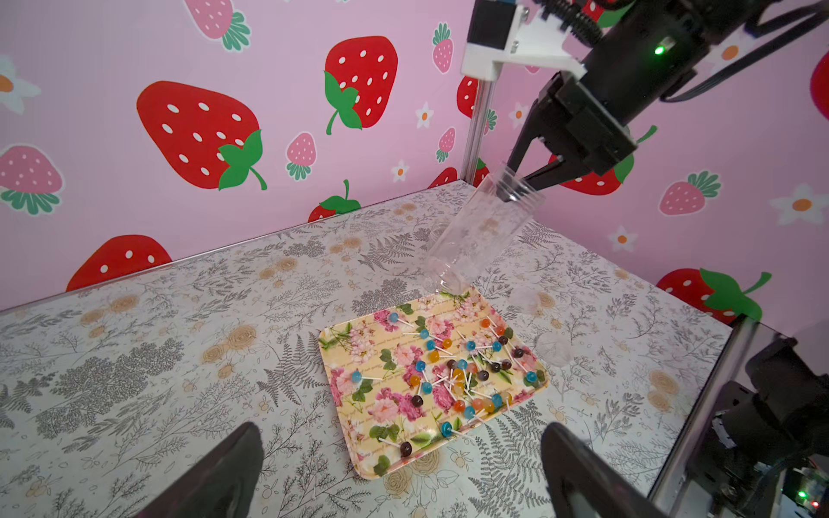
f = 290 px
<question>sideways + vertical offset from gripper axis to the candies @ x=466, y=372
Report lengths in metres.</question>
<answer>The in-plane displacement from the gripper axis to the candies @ x=466, y=372 amounts to 0.088 metres right and 0.220 metres down.</answer>
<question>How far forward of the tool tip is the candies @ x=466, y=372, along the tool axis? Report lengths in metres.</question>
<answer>Something like 0.242 metres.</answer>
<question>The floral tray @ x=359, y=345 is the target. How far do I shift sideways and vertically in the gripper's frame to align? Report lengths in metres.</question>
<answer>Move the gripper 0.068 metres left and 0.206 metres down.</answer>
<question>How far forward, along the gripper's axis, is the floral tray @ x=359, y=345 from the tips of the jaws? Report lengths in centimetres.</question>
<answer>Around 27.9 centimetres to go.</answer>
